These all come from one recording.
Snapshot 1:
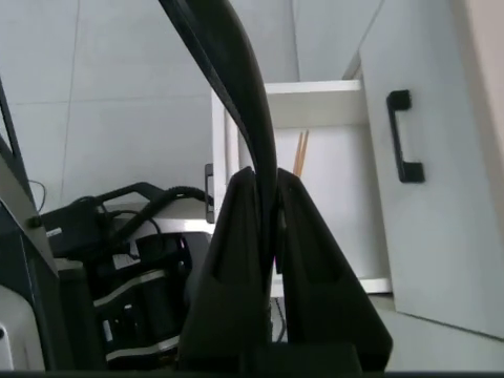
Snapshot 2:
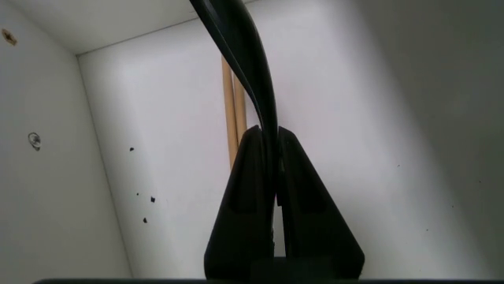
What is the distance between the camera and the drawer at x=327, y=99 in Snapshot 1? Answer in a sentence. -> I'd estimate 22.0 inches.
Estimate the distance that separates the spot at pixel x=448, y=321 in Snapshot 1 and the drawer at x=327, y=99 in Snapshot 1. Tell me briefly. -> Best guess: 14.4 inches.
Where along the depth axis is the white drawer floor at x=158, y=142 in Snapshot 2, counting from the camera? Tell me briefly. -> 7.5 inches, roughly.
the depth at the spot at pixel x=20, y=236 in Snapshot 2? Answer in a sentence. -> The spot at pixel x=20, y=236 in Snapshot 2 sits about 4.4 inches away.
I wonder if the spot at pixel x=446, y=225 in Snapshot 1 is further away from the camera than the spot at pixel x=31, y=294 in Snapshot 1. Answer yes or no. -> yes
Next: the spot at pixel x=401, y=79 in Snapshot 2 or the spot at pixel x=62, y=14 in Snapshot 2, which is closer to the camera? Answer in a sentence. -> The spot at pixel x=62, y=14 in Snapshot 2 is nearer.
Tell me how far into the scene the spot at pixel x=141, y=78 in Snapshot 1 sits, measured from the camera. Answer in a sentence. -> That's 43.9 inches.
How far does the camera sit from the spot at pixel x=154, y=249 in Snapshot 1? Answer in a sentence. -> It's roughly 30.5 inches from the lens.
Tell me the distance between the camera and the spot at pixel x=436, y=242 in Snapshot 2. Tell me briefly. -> About 7.0 inches from the camera.
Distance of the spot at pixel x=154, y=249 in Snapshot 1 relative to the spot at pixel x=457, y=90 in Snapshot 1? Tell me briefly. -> Close to 26.2 inches.
